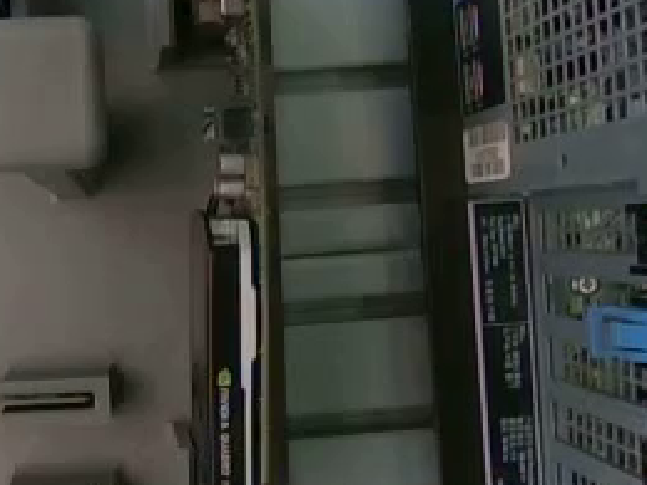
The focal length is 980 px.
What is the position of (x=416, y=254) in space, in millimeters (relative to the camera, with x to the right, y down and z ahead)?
(31, 4, 349)

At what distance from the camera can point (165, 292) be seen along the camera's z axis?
1.079 ft

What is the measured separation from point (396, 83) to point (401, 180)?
1.32 inches

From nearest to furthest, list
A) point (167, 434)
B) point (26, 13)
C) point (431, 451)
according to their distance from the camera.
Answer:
point (26, 13)
point (167, 434)
point (431, 451)

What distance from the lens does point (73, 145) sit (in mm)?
188

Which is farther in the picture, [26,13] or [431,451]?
[431,451]

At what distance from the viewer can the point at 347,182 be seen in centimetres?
34.5

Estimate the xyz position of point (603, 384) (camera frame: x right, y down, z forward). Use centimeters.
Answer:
(7.8, 4.1, 29.4)

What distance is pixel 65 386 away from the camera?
0.299 metres

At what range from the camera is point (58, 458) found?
0.321 meters

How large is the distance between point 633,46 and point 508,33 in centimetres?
7.1

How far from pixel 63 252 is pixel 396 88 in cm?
12.8

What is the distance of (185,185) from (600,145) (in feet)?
0.463

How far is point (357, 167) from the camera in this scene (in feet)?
1.134

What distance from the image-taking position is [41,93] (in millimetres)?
186

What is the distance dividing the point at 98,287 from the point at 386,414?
0.359 feet

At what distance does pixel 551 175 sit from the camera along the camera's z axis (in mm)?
272

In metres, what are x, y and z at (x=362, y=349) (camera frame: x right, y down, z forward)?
(0.012, 0.037, 0.347)

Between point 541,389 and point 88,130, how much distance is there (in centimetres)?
19.9

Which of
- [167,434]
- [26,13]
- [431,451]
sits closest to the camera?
[26,13]

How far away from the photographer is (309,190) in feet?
1.126
